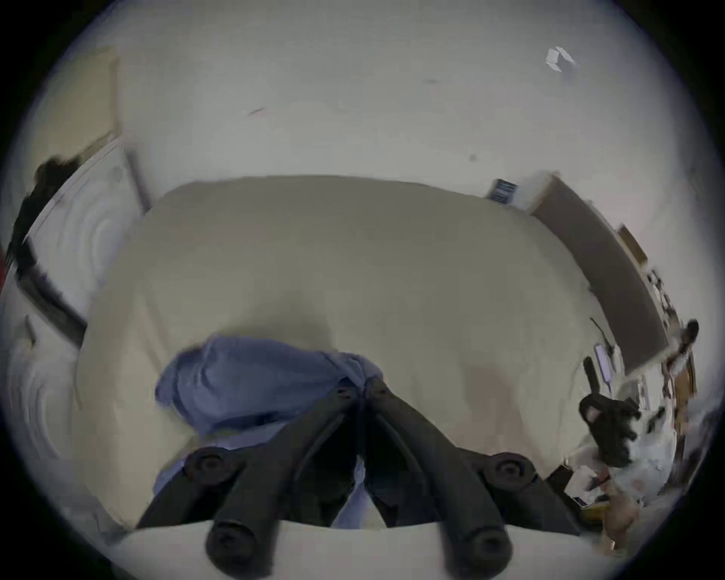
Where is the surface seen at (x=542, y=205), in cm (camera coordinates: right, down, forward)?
(108.1, -51.7, 92.1)

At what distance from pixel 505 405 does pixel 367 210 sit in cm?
69.5

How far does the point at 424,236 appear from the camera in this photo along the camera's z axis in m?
0.651

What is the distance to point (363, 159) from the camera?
2.668 ft

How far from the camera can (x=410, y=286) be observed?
51.1cm

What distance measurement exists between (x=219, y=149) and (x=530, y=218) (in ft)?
5.594

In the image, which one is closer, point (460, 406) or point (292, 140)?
point (460, 406)

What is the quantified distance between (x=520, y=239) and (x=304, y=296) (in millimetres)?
968

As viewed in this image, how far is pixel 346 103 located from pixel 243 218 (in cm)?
57.3

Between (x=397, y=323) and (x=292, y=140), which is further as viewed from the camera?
(x=292, y=140)

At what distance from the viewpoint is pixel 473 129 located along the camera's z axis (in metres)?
0.711

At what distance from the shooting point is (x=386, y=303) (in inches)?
18.54

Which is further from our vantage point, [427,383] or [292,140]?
[292,140]

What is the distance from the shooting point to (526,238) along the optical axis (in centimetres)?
83.1

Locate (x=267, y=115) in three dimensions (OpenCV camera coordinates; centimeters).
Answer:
(-36.1, -66.9, 57.9)

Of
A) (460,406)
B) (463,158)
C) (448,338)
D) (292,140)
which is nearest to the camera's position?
(460,406)

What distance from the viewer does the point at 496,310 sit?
0.517 m

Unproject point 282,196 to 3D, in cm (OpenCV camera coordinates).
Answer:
(-28.6, -33.5, 68.1)

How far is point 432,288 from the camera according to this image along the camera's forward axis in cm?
52.0

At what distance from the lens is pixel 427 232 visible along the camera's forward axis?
673 millimetres

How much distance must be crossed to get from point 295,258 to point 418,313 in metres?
0.320

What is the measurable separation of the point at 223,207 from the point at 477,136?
1.116 metres

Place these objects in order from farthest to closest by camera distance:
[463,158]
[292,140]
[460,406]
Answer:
[463,158], [292,140], [460,406]
